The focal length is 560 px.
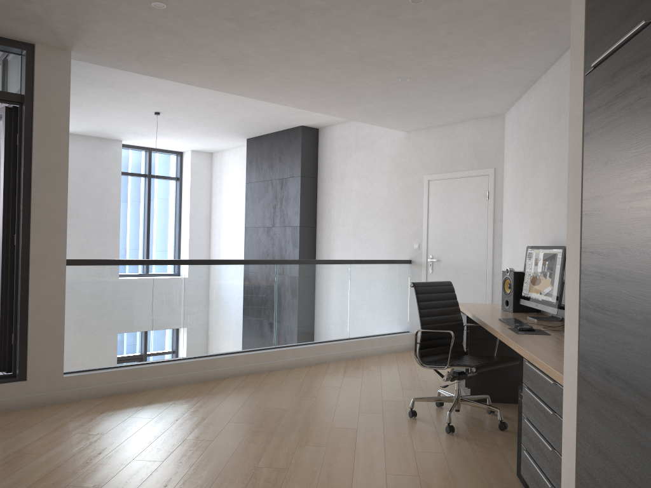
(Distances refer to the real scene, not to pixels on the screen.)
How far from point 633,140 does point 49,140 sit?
3.96 metres

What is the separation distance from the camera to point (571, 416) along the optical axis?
214 cm

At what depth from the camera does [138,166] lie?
1046 cm

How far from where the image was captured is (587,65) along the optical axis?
6.76 ft

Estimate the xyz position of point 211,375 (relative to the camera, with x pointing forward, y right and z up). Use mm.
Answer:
(5123, -1037, -1199)

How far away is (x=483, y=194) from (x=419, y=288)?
2.43 meters

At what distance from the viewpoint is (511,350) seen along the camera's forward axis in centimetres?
458

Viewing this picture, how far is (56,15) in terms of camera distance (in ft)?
12.0

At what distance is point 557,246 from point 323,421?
2.04 metres

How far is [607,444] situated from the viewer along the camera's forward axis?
1.82 m

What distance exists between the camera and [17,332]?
419cm

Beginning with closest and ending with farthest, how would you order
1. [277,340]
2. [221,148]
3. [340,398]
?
1. [340,398]
2. [277,340]
3. [221,148]

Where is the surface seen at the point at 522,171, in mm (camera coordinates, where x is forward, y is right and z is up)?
(5241, 1835, 677)

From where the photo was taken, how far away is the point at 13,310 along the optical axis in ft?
14.0

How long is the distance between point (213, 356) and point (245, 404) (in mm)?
972

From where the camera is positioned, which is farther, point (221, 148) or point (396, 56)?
point (221, 148)

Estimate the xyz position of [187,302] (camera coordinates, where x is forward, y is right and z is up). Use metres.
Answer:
(5.08, -1.24, -0.52)

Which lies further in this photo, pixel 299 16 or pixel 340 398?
pixel 340 398

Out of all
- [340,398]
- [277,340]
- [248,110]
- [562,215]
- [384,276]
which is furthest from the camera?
[248,110]

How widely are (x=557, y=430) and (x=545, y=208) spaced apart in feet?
8.44

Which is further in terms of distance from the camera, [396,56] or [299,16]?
[396,56]

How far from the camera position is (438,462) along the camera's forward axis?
3291 millimetres

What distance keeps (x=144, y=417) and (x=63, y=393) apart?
31.0 inches
